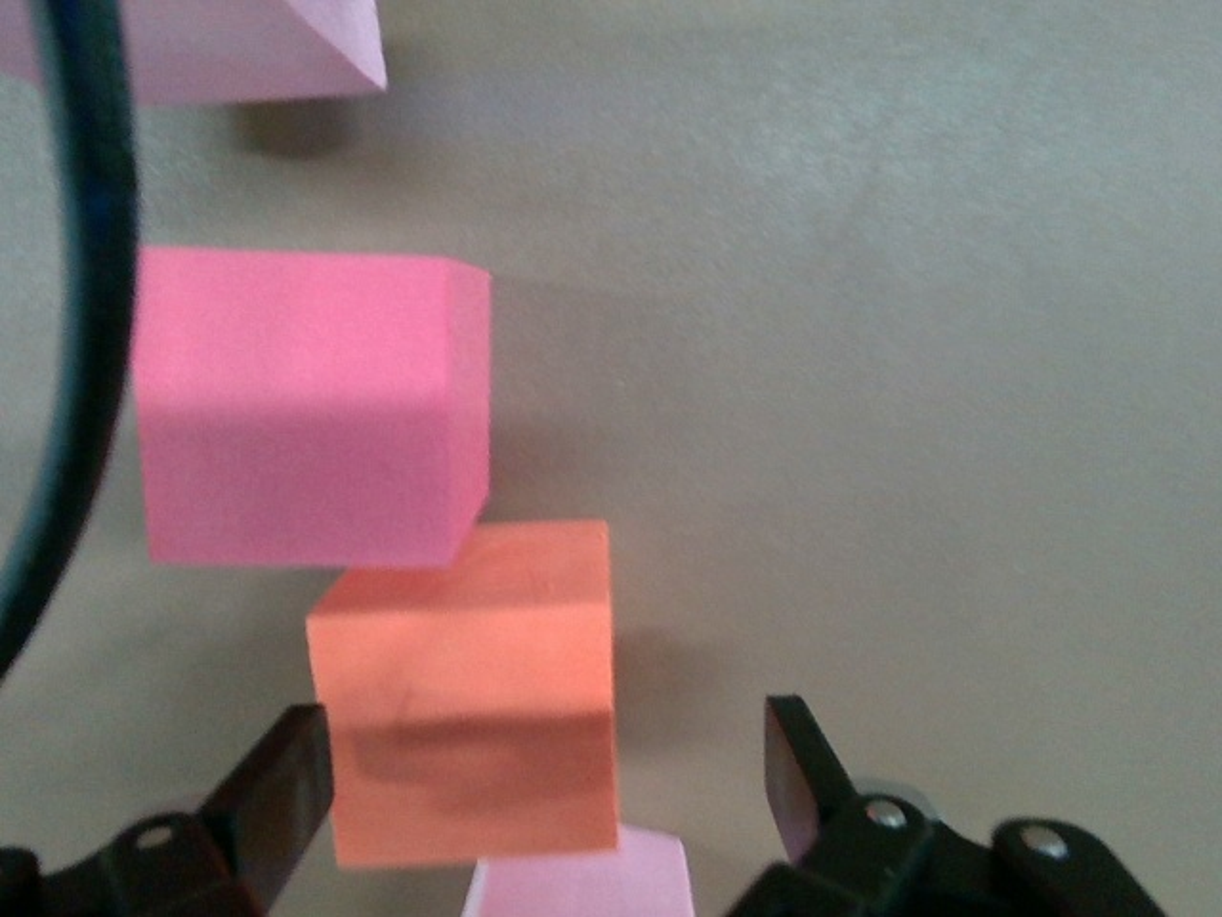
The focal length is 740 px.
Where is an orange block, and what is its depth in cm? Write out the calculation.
Pixel: (468, 690)
Opposite edges: (325, 706), (613, 683)
Size in pixels = √((613 − 325)² + (706 − 683)²) = 289 px
True size ≈ 5.9 cm
Distance = focal length × true size / size in pixels = 740 × 5.9 / 289 = 15.1 cm
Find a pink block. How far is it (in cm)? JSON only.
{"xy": [308, 409], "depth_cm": 13.9}
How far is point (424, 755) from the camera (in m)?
0.15
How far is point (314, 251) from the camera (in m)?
0.19
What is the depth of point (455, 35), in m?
0.18
